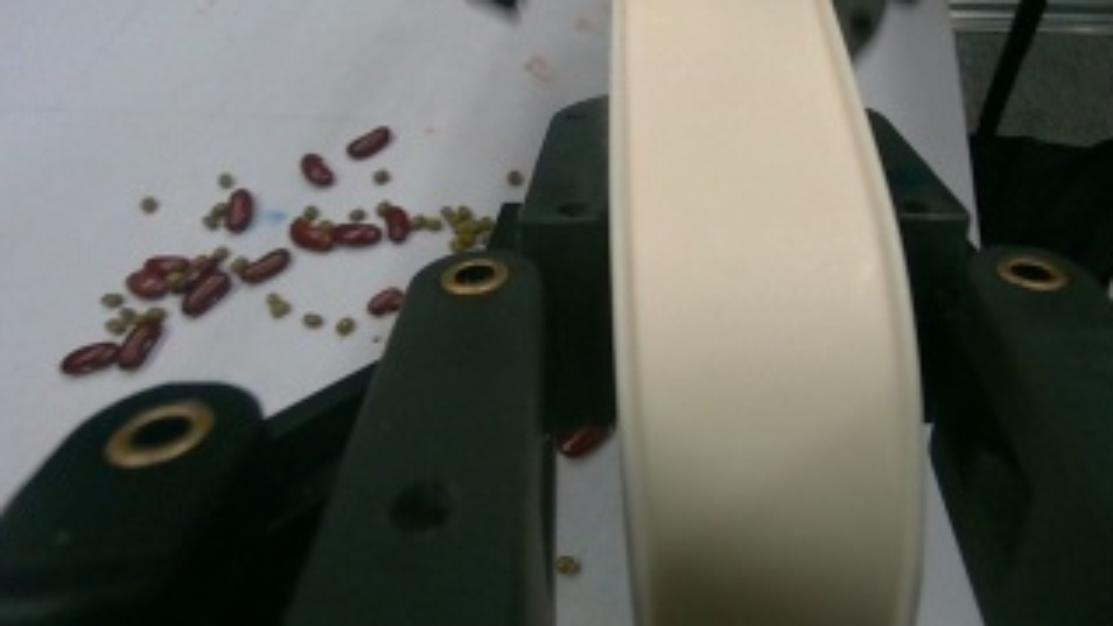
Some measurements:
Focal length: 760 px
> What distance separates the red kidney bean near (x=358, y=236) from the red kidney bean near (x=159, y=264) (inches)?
2.6 inches.
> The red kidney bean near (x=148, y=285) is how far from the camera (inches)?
9.4 inches.
